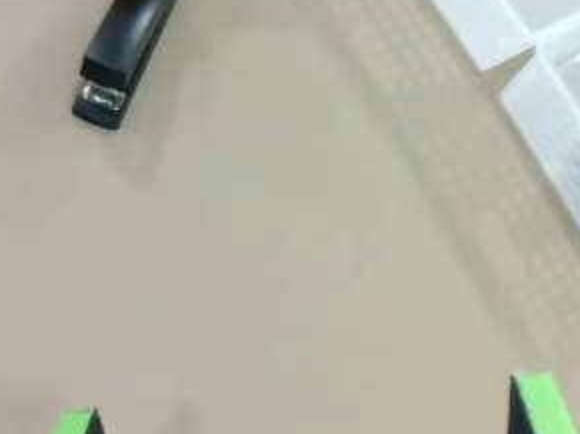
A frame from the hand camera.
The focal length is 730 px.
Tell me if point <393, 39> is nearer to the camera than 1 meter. yes
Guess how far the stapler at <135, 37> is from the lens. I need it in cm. 40.5 centimeters
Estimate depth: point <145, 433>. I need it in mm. 403 millimeters
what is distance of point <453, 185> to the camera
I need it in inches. 19.8 inches
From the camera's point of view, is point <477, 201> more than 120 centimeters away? no
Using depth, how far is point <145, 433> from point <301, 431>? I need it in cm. 9.4 centimeters
